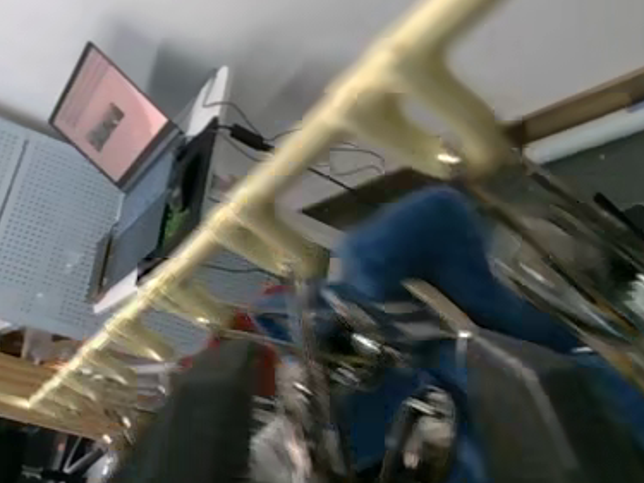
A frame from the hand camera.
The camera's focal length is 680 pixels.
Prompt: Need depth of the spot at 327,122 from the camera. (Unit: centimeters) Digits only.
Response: 10.7

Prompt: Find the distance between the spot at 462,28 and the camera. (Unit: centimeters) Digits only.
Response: 9.5

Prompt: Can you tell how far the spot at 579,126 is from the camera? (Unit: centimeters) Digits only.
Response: 119.0

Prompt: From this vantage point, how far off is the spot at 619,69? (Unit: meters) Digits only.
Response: 1.099

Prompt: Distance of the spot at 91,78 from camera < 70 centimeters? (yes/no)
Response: no

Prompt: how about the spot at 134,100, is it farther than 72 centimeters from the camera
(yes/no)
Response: yes

